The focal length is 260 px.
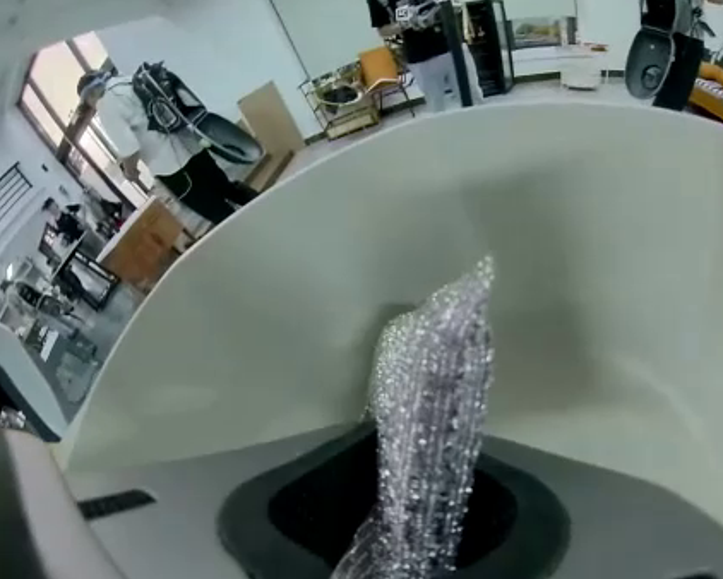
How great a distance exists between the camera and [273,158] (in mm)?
3419

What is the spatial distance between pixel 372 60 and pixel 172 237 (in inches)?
109.02

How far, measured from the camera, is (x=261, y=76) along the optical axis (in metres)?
2.804

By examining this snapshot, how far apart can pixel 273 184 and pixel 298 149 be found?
0.934 metres

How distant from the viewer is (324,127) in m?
3.099

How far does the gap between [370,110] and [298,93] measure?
108.0cm

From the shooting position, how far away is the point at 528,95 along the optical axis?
2031 mm

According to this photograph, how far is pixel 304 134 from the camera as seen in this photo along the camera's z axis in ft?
11.018

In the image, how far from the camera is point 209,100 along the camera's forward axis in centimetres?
295.6

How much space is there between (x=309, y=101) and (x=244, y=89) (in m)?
0.961

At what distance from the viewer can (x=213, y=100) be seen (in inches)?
116.62

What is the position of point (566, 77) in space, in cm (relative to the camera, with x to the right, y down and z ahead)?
(206.5, -233.1, 178.9)

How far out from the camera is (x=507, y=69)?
214.7cm

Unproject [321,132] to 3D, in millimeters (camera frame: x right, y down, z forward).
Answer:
(-605, -2154, 3324)
